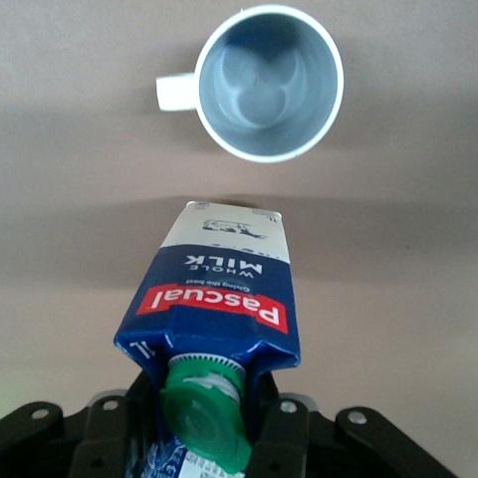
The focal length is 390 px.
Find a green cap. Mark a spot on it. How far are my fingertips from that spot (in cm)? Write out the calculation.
Where the fingertips would meet: at (208, 389), depth ≈ 16.4 cm
Green cap: at (200, 407), depth ≈ 12.2 cm
Forward = object depth - fingertip depth = 12.2 - 16.4 = -4.2 cm
Right of the fingertips ≈ 0.0 cm
Down from the fingertips ≈ -1.0 cm
Total distance = √(forward² + right² + down²) = √((-4.2)² + 0.0² + (-1.0)²) = 4.3 cm
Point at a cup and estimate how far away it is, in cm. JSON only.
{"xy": [264, 89], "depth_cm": 29.8}
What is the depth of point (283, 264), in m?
0.19
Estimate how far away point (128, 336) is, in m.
0.13
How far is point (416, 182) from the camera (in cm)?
33.0
